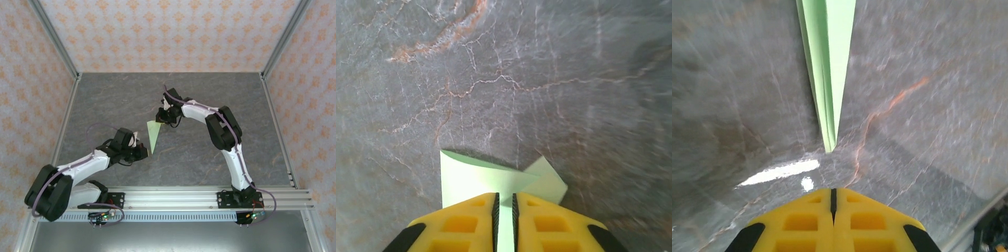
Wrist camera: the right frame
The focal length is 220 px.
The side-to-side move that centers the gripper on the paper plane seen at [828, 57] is 3 millimeters left.
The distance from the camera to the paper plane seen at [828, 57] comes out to 116 millimeters.
